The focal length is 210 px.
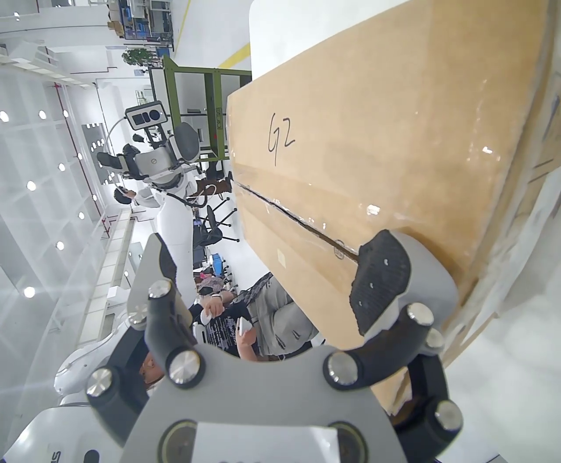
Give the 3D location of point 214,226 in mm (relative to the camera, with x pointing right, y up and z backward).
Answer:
(-959, -42, -3381)

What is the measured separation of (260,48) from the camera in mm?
483

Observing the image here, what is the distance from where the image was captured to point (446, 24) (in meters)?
0.061

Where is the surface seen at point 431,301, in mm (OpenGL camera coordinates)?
(54, -26, -68)

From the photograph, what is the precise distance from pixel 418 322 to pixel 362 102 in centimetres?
9.7

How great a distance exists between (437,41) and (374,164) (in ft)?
0.165

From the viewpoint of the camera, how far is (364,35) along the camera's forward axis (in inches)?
3.50

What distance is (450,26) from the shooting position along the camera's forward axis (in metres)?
0.060

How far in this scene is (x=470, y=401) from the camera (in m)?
0.235

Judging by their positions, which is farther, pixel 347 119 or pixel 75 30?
pixel 75 30

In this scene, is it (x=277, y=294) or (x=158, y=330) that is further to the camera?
(x=277, y=294)

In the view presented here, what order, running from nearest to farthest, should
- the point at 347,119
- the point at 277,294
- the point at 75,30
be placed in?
the point at 347,119 → the point at 277,294 → the point at 75,30

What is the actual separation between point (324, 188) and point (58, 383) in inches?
28.12

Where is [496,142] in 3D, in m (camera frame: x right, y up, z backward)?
(0.070, 0.026, -0.059)

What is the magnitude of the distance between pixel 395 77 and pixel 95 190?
835.5cm

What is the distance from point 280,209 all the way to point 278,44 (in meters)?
0.424

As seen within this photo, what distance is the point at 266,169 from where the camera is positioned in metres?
0.216

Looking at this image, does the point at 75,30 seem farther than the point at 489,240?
Yes

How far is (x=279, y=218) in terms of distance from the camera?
22.2cm

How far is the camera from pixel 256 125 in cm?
21.6

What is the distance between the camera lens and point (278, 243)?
24.9 cm

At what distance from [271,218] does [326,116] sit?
0.136 meters

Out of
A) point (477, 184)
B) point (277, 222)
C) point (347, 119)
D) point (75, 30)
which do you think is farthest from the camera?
point (75, 30)
